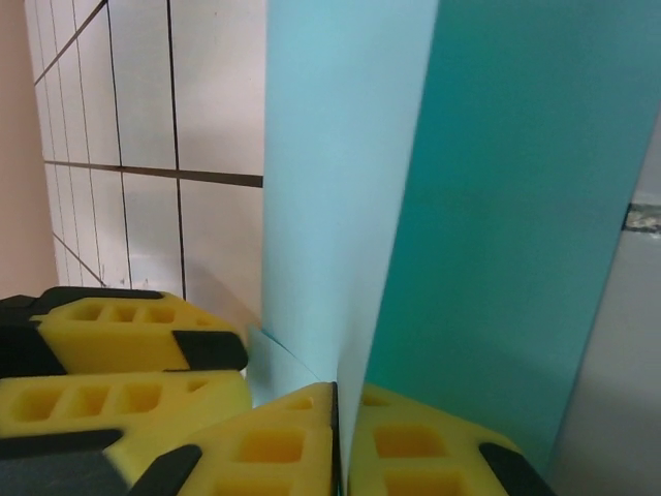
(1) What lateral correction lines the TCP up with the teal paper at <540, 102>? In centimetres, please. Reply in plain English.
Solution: For the fingers to line up with the teal paper at <540, 102>, the hand should shift 3.0 cm to the right.
